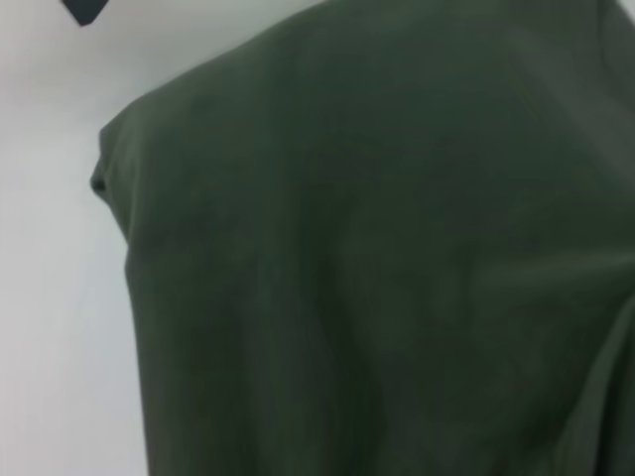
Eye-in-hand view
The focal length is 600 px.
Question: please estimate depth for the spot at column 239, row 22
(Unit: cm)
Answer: Somewhere near 30.7 cm.

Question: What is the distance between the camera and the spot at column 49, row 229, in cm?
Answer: That's 28.6 cm.

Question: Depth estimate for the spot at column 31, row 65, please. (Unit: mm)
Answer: Looks like 315 mm.

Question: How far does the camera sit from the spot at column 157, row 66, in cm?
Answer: Close to 30.4 cm.

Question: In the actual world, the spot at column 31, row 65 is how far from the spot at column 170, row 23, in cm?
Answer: That's roughly 7.6 cm.

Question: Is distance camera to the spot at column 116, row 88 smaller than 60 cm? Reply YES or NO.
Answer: YES

